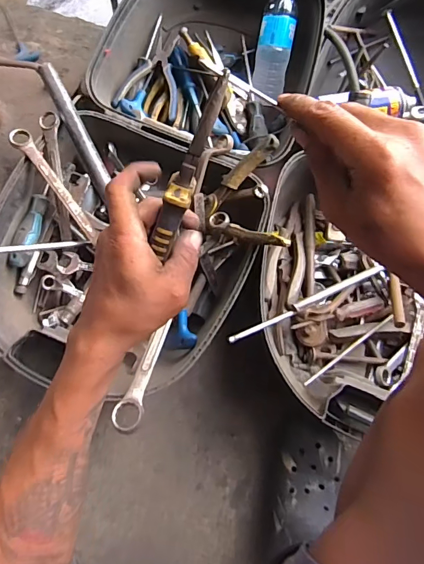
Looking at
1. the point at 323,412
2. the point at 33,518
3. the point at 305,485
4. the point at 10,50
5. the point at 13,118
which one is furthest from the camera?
the point at 10,50

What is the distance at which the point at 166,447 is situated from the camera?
0.649m

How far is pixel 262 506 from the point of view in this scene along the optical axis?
0.641m

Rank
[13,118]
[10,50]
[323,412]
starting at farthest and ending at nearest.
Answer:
[10,50], [13,118], [323,412]

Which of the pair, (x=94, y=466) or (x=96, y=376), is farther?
(x=94, y=466)

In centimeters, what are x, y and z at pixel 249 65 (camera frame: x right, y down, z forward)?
(7.3, -41.2, 72.0)

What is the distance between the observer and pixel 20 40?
2.635 feet

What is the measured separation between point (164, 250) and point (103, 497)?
0.451m

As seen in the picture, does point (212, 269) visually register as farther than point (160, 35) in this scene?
No

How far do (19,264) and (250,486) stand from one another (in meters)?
0.449

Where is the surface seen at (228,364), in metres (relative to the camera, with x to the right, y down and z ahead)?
(0.023, 0.116, 0.675)

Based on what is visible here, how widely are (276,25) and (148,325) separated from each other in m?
0.617

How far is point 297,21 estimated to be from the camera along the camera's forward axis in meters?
0.678

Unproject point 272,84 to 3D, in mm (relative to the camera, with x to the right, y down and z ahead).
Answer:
(113, -367, 708)

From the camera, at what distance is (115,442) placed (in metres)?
0.638

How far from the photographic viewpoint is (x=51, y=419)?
1.072 feet

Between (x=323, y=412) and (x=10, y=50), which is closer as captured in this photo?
(x=323, y=412)

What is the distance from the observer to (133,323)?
1.002ft

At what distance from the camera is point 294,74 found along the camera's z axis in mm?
711

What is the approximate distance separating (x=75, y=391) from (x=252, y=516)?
41.7 centimetres

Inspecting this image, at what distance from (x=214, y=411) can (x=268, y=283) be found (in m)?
0.202

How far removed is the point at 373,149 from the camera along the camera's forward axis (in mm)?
215

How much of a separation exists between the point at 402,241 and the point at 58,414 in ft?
0.866
